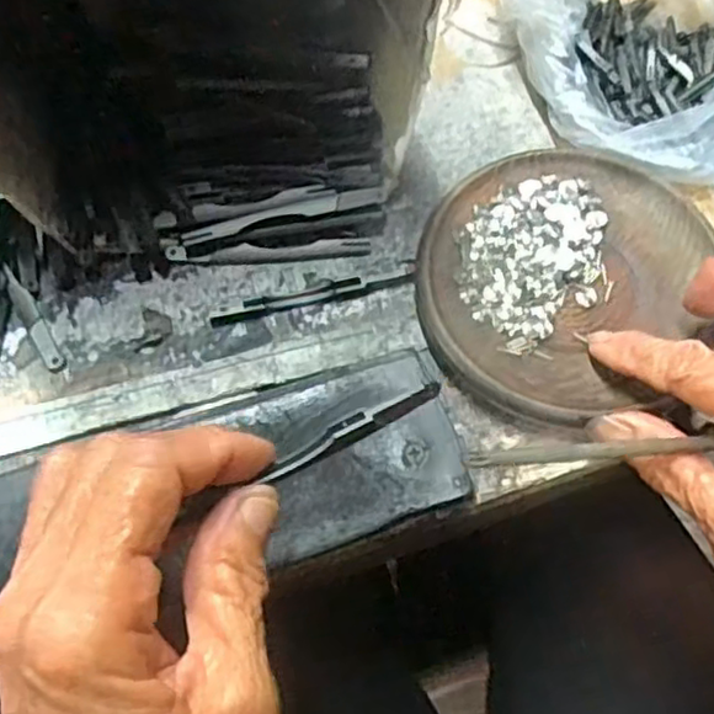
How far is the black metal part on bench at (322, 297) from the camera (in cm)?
30.7
